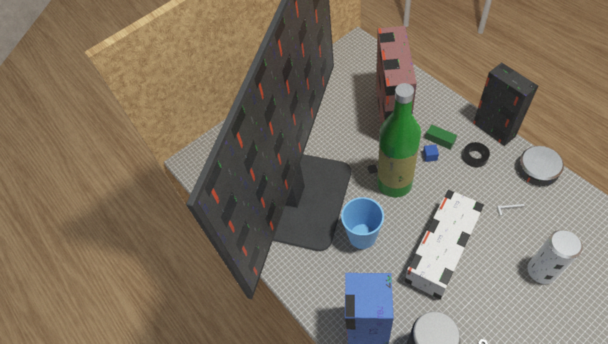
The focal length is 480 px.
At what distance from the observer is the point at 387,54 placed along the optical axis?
99.1 cm

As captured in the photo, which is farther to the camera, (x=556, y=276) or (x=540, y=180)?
(x=540, y=180)

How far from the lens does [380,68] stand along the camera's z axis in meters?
1.04

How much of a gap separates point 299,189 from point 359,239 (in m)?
0.18

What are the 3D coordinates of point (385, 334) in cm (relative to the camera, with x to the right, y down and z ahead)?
(13.6, 27.1, 80.6)

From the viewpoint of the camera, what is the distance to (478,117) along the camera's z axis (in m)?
1.08

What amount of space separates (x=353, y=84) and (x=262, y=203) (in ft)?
1.84

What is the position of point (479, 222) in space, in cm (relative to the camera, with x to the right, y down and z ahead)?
(35.8, 10.3, 98.5)

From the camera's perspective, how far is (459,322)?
0.89 m

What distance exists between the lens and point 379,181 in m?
1.02

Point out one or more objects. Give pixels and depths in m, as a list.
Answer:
- block (441, 137): 1.075 m
- monitor (274, 151): 0.770 m
- cup (362, 221): 0.998 m
- box (392, 68): 0.969 m

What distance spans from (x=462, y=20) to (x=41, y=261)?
2328 millimetres

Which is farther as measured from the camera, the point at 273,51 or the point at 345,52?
the point at 345,52

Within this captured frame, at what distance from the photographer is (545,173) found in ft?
3.24

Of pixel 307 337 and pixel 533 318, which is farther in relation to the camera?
pixel 307 337

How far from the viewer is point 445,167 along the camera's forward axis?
3.484ft

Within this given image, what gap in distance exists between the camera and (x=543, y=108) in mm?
2191

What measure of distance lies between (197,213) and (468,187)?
677 mm
